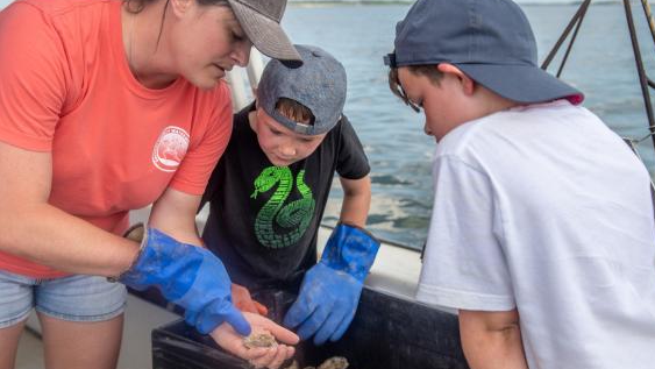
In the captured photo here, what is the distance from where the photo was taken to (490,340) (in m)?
1.04

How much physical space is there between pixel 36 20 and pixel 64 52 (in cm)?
7

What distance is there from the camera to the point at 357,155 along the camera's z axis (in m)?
1.93

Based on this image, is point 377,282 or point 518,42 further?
point 377,282

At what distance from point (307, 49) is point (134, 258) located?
71cm

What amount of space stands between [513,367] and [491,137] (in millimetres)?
348

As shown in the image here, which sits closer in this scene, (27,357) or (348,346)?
(348,346)

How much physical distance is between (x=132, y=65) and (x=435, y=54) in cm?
59

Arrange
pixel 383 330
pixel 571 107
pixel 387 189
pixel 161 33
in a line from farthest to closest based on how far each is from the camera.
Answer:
pixel 387 189
pixel 383 330
pixel 161 33
pixel 571 107

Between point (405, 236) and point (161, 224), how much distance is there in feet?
13.4

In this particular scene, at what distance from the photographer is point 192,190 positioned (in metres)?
1.57

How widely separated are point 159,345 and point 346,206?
27.3 inches

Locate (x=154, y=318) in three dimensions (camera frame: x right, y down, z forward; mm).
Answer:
(-548, 423, 2221)

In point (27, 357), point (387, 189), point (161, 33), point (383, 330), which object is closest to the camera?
point (161, 33)

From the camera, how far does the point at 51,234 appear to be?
119cm

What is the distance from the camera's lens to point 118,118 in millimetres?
1320

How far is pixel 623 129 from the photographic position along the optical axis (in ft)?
29.6

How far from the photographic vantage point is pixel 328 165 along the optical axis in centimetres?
187

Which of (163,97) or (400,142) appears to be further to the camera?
(400,142)

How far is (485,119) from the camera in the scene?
3.30 ft

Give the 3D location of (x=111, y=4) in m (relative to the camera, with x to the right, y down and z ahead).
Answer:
(-0.41, -0.34, 1.31)

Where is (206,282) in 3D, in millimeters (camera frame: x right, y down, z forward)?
(-238, 192, 1379)

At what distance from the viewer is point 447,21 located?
1.09 metres
